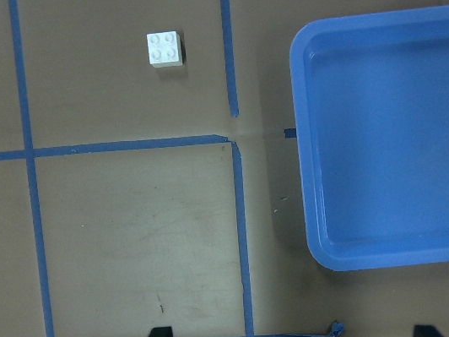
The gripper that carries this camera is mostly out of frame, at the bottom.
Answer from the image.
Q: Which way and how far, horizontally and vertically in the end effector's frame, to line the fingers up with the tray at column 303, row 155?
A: You'd move 0.03 m right and 0.06 m up.
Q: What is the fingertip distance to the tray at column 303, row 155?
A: That's about 0.27 m.
